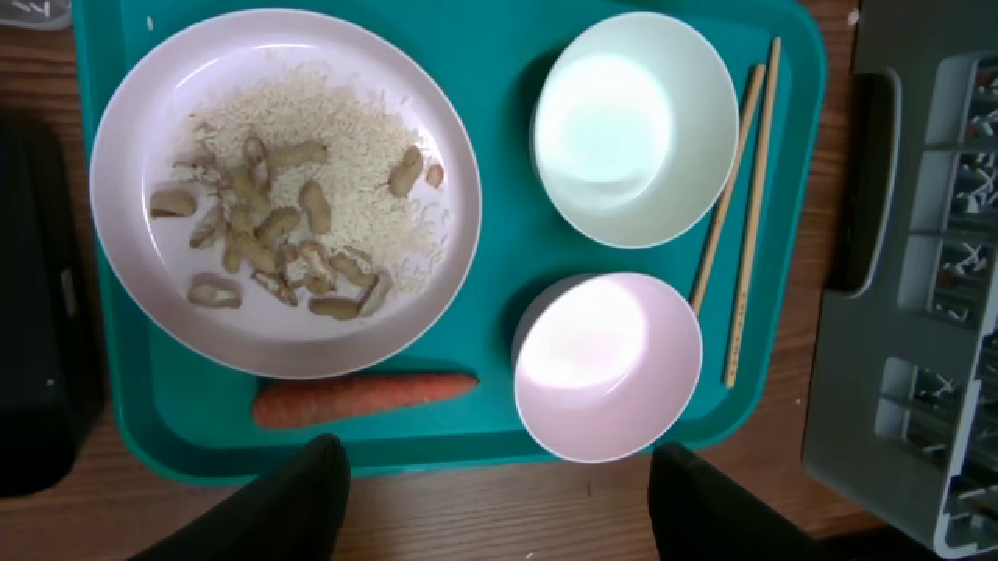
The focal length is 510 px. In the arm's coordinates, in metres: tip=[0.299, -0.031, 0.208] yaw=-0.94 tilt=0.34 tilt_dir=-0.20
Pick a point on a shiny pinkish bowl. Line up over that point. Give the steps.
Shiny pinkish bowl: at (608, 343)
Where the gripper would land: (406, 259)
Error right in the picture ≈ 0.133 m
Error up in the picture ≈ -0.064 m
Picture right, in the arm's axes = (cos(yaw), sin(yaw)) = (cos(-0.94), sin(-0.94)) = (0.590, -0.808)
Picture up, in the arm's axes = (-sin(yaw), cos(yaw)) = (0.808, 0.590)
Move = error right × picture right + error up × picture up = 0.133 × (0.590, -0.808) + (-0.064) × (0.808, 0.590) = (0.027, -0.145) m
Goal = tip + move = (0.299, -0.031) + (0.027, -0.145) = (0.326, -0.176) m
Distance to move = √(0.027² + (-0.145)²) = 0.147 m
Lined up before moving (within 0.02 m)? 0.147 ≥ 0.02, so no
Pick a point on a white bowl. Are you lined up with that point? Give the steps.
White bowl: at (635, 116)
Where the gripper would land: (406, 259)
Error right in the picture ≈ 0.140 m
Error up in the picture ≈ 0.083 m
Picture right, in the arm's axes = (cos(yaw), sin(yaw)) = (cos(-0.94), sin(-0.94)) = (0.590, -0.808)
Picture up, in the arm's axes = (-sin(yaw), cos(yaw)) = (0.808, 0.590)
Move = error right × picture right + error up × picture up = 0.140 × (0.590, -0.808) + 0.083 × (0.808, 0.590) = (0.150, -0.064) m
Goal = tip + move = (0.299, -0.031) + (0.150, -0.064) = (0.449, -0.095) m
Distance to move = √(0.150² + (-0.064)²) = 0.163 m
Lined up (within 0.02 m)? 0.163 ≥ 0.02, so no
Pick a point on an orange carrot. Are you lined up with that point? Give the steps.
Orange carrot: at (292, 404)
Where the gripper would land: (406, 259)
Error right in the picture ≈ -0.066 m
Error up in the picture ≈ -0.075 m
Picture right, in the arm's axes = (cos(yaw), sin(yaw)) = (cos(-0.94), sin(-0.94)) = (0.590, -0.808)
Picture up, in the arm's axes = (-sin(yaw), cos(yaw)) = (0.808, 0.590)
Move = error right × picture right + error up × picture up = -0.066 × (0.590, -0.808) + (-0.075) × (0.808, 0.590) = (-0.100, 0.009) m
Goal = tip + move = (0.299, -0.031) + (-0.100, 0.009) = (0.199, -0.022) m
Distance to move = √((-0.100)² + 0.009²) = 0.100 m
Lined up (within 0.02 m)? 0.100 ≥ 0.02, so no
